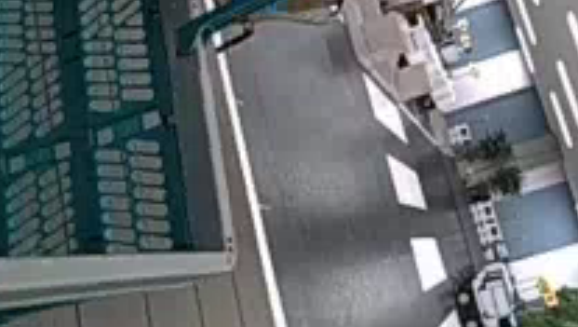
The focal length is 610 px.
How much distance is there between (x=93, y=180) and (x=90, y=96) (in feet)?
0.182

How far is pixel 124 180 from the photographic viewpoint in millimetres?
397

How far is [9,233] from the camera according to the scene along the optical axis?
42.1 cm

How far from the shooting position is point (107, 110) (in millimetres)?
408

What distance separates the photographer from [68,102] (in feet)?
1.383

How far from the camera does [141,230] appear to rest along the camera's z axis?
1.272 feet

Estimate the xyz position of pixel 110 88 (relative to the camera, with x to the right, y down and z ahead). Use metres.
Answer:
(-0.114, -0.050, 0.410)

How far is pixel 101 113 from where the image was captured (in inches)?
16.12

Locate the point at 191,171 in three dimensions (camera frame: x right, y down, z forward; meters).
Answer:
(-0.057, 0.005, 0.378)

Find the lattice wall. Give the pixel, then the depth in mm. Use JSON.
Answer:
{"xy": [37, 43], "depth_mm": 437}

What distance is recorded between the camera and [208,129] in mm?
378

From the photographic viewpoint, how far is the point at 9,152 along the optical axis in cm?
43.2
